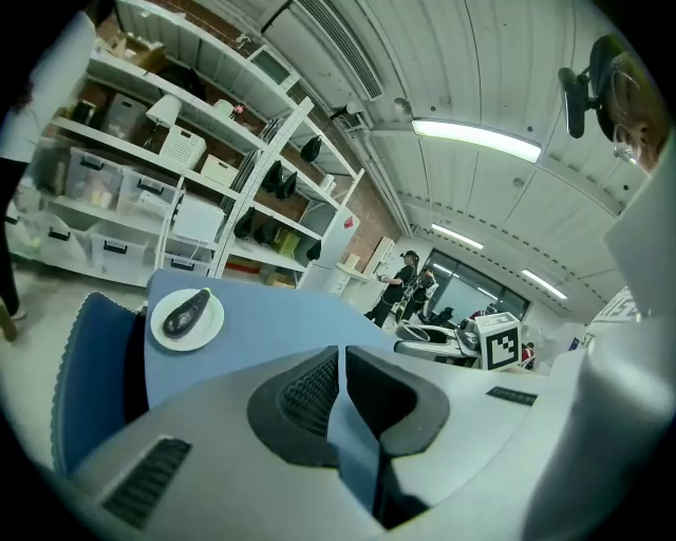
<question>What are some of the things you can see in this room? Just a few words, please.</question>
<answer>Shelves, storage bins, table, people, ceiling lights</answer>
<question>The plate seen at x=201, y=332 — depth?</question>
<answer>approx. 0.21 m</answer>
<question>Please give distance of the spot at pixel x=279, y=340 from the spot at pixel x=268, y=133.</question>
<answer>approx. 1.93 m</answer>
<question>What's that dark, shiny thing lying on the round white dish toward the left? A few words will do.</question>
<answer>A purple eggplant</answer>
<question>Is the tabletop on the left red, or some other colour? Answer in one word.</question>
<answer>Blue</answer>
